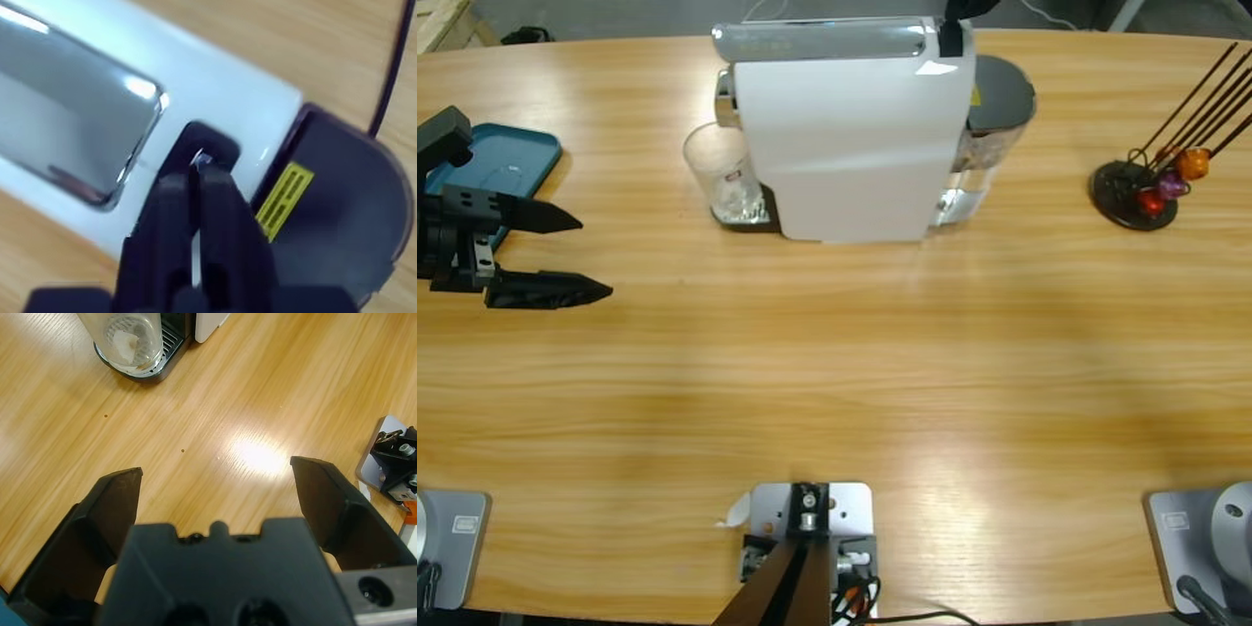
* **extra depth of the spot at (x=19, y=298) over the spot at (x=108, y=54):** 24 cm
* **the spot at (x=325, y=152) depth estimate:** 17 cm
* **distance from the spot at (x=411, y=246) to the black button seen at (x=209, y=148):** 28 cm
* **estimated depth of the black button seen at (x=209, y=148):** 12 cm
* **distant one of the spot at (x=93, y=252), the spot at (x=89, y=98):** the spot at (x=93, y=252)
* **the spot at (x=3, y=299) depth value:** 37 cm
